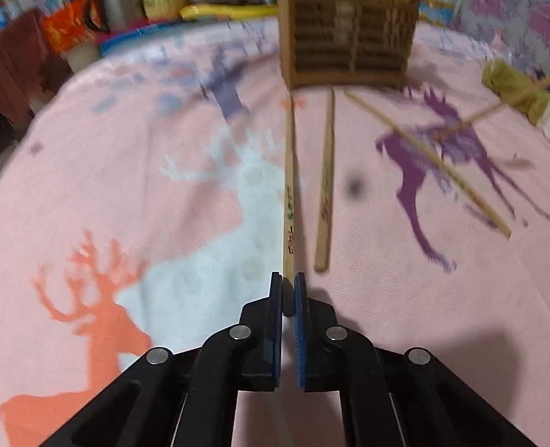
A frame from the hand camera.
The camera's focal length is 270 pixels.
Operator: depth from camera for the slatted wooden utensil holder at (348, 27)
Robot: 20.5 cm
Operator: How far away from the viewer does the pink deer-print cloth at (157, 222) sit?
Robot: 16.2 cm
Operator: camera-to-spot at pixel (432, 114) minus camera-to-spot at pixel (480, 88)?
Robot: -5.8 cm
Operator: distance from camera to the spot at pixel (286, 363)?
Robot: 11.5 cm
